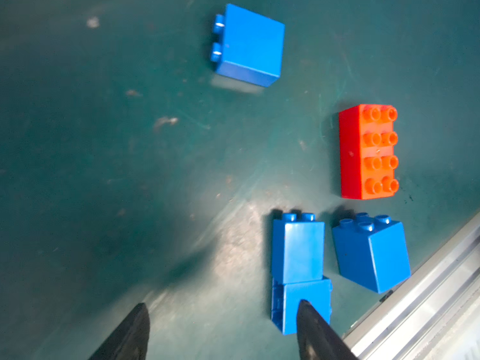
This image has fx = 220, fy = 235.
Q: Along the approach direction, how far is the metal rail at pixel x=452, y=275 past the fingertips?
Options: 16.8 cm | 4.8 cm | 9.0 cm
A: 9.0 cm
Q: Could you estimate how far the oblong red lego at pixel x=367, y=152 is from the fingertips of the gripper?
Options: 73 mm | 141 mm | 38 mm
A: 141 mm
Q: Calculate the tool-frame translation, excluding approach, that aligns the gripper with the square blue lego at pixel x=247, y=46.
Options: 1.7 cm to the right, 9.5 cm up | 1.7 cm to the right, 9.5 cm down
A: 1.7 cm to the right, 9.5 cm up
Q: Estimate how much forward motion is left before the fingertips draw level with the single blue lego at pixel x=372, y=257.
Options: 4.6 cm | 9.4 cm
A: 4.6 cm
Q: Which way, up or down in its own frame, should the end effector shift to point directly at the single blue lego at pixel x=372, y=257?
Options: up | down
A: down
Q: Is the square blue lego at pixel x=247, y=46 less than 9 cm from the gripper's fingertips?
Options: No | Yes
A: No
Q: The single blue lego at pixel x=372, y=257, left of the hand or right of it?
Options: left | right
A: right
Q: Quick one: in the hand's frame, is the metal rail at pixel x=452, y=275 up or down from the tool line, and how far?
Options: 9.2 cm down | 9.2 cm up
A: 9.2 cm down
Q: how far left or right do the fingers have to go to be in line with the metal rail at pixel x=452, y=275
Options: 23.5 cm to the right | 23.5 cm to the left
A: 23.5 cm to the right
